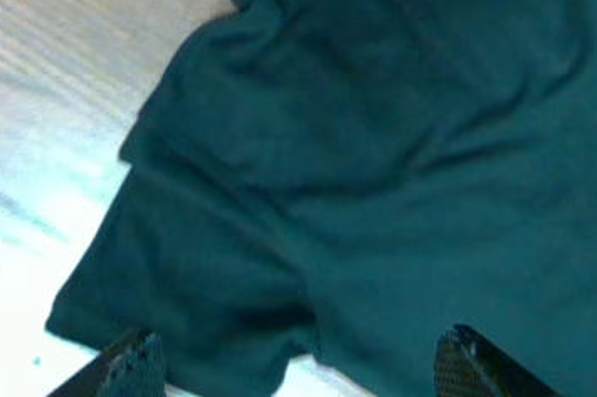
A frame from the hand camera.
[request] Align with the fabric at (x=490, y=135): left or right? Format: JSON
[reply] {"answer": "right"}
[request] If I'm looking through this camera, how far away is the fabric at (x=490, y=135)? (in mm) Roughly is fine. Format: JSON
[reply] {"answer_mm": 355}
